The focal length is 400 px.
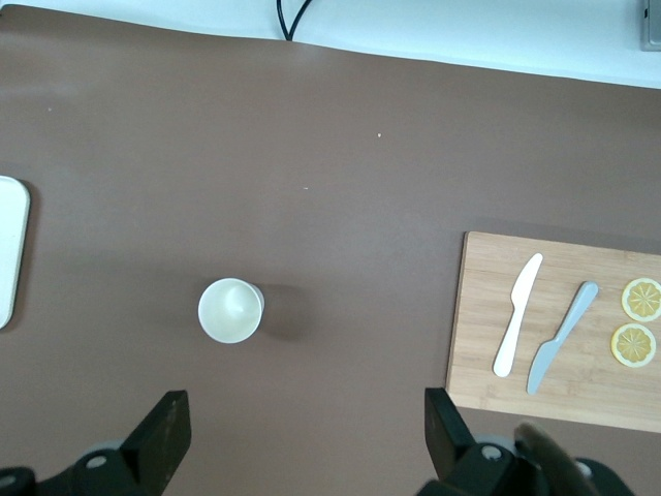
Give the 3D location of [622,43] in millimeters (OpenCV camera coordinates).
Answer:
(407, -289, 557)

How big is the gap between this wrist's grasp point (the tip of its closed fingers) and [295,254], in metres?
0.399

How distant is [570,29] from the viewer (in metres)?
0.559

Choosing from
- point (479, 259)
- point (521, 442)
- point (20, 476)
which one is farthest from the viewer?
point (479, 259)

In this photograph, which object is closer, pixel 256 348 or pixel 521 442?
pixel 521 442

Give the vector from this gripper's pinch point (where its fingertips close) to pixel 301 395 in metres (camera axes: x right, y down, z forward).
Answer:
(-0.033, 0.142, 0.389)

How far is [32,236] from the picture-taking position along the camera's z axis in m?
0.561

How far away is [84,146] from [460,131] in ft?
1.744

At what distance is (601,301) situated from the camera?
1.768ft

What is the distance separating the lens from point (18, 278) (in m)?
0.559

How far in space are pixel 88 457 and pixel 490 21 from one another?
658mm

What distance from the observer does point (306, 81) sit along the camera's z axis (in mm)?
561

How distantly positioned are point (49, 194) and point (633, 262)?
2.688 feet

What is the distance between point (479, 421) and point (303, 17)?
0.618 metres

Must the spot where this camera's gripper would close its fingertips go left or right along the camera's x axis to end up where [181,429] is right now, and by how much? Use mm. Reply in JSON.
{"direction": "left", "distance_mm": 43}

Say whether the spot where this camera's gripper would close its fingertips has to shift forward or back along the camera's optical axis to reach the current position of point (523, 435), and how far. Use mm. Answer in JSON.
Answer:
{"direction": "back", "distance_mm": 32}

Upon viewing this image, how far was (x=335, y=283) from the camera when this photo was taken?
0.555 metres

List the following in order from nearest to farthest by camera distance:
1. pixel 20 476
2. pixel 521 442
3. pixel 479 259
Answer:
pixel 20 476 < pixel 521 442 < pixel 479 259

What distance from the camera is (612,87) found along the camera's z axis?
55.6 centimetres

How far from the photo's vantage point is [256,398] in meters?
0.553

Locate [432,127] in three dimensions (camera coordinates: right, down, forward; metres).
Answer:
(0.139, -0.171, 0.557)

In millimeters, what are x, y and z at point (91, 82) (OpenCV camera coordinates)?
(-344, -239, 564)

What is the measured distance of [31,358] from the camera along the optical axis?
557mm

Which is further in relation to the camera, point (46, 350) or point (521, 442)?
point (46, 350)

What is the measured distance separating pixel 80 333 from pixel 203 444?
23.4 centimetres

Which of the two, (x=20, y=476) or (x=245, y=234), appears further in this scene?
(x=245, y=234)

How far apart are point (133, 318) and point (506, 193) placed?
55.0 cm
